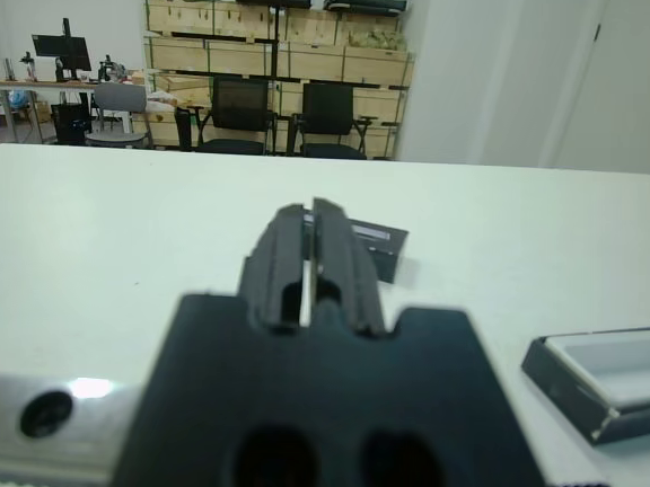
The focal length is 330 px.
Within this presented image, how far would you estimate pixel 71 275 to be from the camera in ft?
0.772

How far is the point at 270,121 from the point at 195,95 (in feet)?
2.403

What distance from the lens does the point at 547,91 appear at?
8.390ft

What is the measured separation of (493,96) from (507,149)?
1.405 feet

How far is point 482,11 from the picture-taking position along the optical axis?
7.832 ft

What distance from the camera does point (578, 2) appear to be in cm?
233.0

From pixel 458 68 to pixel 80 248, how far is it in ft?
9.462

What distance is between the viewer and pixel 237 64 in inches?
107.65

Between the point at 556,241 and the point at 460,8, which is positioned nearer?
the point at 556,241

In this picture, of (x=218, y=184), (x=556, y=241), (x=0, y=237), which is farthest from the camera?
(x=218, y=184)

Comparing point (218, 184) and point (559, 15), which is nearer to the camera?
point (218, 184)

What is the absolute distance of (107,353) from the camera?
173mm

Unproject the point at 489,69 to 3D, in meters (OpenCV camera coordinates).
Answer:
(1.219, -1.299, 2.528)

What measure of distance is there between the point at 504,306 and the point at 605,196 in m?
0.504

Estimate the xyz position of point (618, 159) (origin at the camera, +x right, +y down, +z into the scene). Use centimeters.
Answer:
(196.5, -56.4, 229.7)

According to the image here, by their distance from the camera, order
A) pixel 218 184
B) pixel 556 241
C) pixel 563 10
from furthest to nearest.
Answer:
1. pixel 563 10
2. pixel 218 184
3. pixel 556 241

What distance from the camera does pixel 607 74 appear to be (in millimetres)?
2332

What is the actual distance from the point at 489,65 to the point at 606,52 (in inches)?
29.50

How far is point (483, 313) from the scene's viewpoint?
0.786 ft

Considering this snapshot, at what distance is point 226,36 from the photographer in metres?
2.684

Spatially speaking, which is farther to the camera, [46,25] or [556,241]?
[46,25]

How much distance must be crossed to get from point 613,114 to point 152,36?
348.6cm

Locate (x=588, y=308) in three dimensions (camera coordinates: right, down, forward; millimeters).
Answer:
(196, 48, 258)
